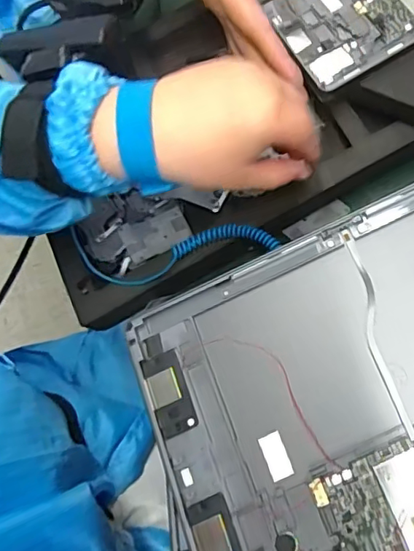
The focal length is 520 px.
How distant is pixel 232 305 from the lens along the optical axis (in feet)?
0.912

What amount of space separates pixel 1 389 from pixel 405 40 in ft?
1.095

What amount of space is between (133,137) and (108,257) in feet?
0.484

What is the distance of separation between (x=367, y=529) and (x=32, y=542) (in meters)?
0.142

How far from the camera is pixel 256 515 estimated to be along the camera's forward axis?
9.84 inches

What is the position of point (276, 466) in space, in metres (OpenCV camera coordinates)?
(0.035, 0.089, 0.253)

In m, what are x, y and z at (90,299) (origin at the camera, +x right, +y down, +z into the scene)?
(-0.081, 0.015, 0.398)

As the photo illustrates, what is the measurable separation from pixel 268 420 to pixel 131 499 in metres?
0.214

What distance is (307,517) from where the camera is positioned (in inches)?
9.49

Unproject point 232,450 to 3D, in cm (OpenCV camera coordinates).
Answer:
(1.5, 8.4, 26.2)

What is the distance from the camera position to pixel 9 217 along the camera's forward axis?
32.5cm

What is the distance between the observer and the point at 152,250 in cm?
40.7

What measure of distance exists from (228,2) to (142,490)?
370mm

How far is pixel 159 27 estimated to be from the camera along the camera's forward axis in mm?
453

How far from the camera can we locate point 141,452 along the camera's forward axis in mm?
457

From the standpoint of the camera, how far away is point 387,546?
0.226 metres

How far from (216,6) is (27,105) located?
0.151 meters

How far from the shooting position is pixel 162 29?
453mm
